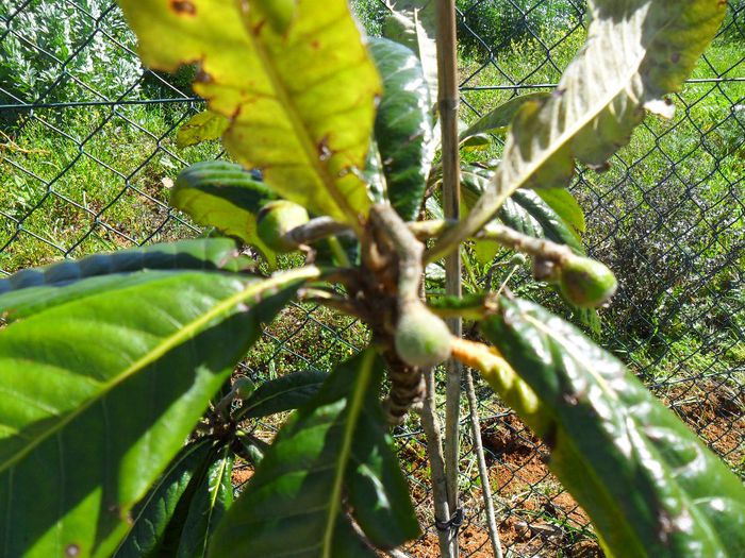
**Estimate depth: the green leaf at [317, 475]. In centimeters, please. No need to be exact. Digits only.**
38

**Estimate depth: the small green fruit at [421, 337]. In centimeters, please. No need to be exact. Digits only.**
34

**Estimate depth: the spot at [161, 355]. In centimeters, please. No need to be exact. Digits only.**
36

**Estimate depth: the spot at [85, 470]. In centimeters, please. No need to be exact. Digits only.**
35

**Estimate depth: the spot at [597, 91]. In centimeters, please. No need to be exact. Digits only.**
42

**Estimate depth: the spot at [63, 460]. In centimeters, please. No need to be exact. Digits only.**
35

